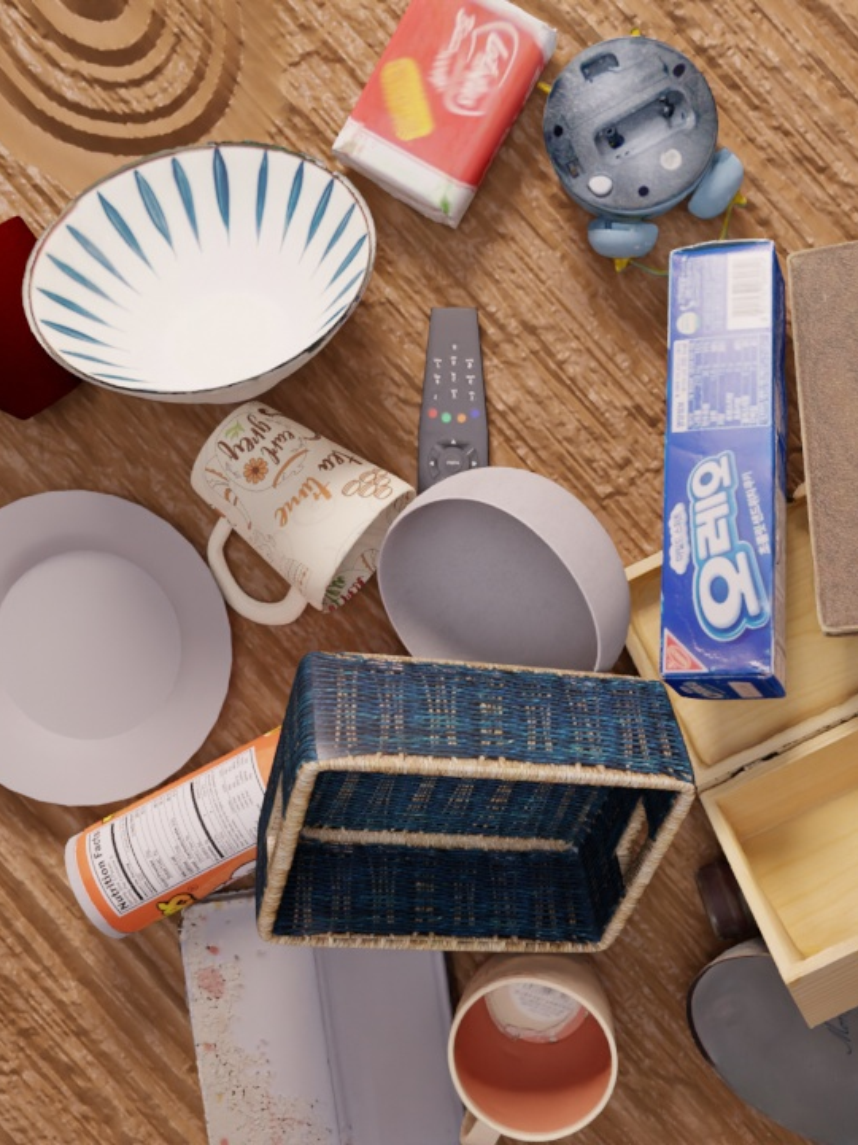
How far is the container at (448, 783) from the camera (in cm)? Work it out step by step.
Opposite edges: (262, 803), (692, 803)
Actual span ≈ 21.0 cm
Span in the image = 692 - 262 = 430 px
Focal length ≈ 1460 px
Depth = focal length * actual span / span in the image = 1460 * 21.0 / 430 = 71.3 cm
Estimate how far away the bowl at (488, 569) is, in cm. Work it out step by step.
Opposite edges: (377, 574), (625, 574)
Actual span ≈ 12.8 cm
Span in the image = 625 - 377 = 248 px
Depth = focal length * actual span / span in the image = 1460 * 12.8 / 248 = 75.4 cm
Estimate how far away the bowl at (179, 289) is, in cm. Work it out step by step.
Opposite edges: (26, 273), (372, 273)
Actual span ≈ 17.8 cm
Span in the image = 372 - 26 = 346 px
Depth = focal length * actual span / span in the image = 1460 * 17.8 / 346 = 75.1 cm
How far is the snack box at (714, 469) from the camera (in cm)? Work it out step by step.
Opposite edges: (723, 240), (720, 699)
Actual span ≈ 22.8 cm
Span in the image = sqrt((723 - 720)^2 + (699 - 240)^2) = 459 px
Depth = focal length * actual span / span in the image = 1460 * 22.8 / 459 = 72.5 cm
